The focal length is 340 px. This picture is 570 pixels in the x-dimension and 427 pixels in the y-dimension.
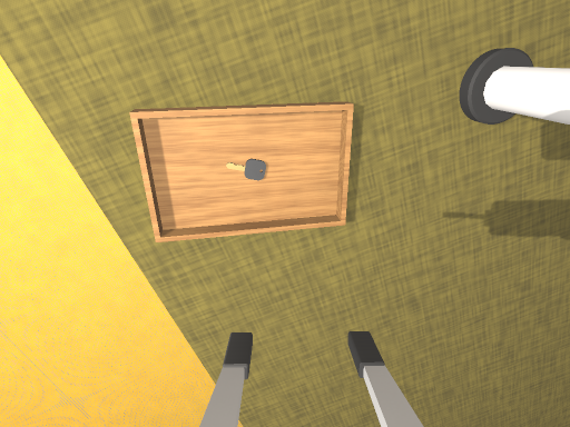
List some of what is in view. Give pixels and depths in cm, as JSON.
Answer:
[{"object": "key", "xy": [251, 168], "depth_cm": 42.2}, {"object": "tray", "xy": [224, 194], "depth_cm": 43.4}]

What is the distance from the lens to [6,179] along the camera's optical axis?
100.1 cm

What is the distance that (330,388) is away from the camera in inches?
24.85

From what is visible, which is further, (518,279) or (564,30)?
(518,279)

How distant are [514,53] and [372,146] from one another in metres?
0.19

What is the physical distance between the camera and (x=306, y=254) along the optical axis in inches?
19.58

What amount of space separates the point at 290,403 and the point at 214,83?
1.850ft

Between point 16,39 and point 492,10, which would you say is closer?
point 16,39

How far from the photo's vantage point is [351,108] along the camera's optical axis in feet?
1.29

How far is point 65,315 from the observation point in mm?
1224

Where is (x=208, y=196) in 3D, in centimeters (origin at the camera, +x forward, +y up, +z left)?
(43.2, 2.2, 9.7)

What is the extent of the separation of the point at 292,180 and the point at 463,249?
31.3 cm

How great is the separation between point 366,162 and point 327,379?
0.41m

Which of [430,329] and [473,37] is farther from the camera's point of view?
[430,329]

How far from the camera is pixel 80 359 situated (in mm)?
1318

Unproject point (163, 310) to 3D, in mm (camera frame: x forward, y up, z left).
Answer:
(1288, -371, 464)

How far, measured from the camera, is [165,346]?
136.1cm

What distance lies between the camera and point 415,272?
1.799ft
